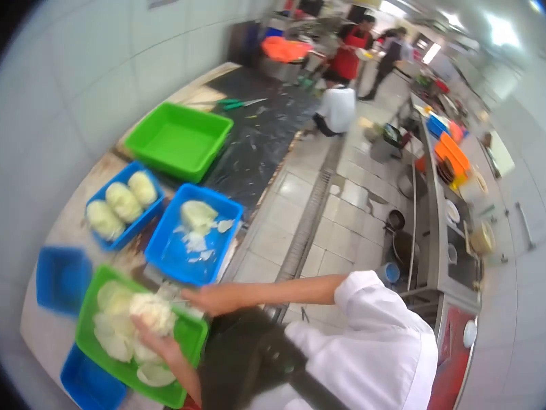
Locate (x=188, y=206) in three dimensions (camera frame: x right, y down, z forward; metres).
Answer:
(-0.301, 0.003, 0.704)

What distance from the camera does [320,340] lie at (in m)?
0.25

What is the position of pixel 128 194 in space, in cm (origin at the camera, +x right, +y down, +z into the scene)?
(-50.8, -4.0, 60.9)

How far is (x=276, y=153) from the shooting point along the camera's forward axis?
3.273 ft

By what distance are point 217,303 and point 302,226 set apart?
155.0 cm

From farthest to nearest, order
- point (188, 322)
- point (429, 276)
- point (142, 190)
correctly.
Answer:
point (429, 276)
point (142, 190)
point (188, 322)

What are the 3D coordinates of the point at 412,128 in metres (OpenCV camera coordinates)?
(1.841, -1.055, 2.220)

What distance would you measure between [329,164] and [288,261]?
1261 millimetres

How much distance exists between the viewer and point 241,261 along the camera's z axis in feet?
5.29

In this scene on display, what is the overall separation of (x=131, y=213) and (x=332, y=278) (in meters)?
0.67

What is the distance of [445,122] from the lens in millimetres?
1624

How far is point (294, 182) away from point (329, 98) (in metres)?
0.95

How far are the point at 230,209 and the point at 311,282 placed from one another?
1.257ft

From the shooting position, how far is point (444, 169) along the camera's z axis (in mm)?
1331

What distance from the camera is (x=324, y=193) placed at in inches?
83.76

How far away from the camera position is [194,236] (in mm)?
690

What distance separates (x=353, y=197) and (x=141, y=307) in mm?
2156

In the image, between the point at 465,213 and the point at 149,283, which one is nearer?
the point at 149,283

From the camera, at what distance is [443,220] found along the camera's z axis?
112.0 centimetres

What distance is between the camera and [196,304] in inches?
16.23

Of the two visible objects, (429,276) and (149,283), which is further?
(429,276)

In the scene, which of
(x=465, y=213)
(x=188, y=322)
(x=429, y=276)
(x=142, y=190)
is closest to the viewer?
(x=188, y=322)

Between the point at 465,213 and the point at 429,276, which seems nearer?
the point at 429,276
